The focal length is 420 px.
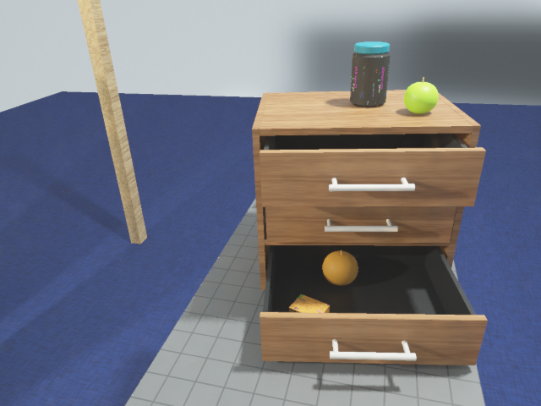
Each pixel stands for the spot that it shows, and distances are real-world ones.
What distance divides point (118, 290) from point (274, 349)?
159.6 centimetres

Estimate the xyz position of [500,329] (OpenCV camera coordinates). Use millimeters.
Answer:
(976, 537, 1778)

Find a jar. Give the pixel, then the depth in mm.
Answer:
[369, 74], 803 mm

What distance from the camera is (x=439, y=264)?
84.1 centimetres

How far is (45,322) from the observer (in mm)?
1904

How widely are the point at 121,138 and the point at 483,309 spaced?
1.943m

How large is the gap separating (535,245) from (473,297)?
25.98 inches

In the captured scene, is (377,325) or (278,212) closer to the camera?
(377,325)

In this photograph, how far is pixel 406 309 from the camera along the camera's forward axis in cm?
81.6

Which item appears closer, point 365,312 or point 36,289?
point 365,312

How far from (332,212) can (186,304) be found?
137.3cm

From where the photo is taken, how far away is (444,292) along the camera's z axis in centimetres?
81.2

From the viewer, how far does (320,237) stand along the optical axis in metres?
0.821

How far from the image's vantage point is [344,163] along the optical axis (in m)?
0.676

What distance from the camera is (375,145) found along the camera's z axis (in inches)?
37.23

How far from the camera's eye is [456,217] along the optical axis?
2.617 ft

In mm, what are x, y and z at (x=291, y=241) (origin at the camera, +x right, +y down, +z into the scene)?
(41, 76, 830)

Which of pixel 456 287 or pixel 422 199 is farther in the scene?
pixel 456 287
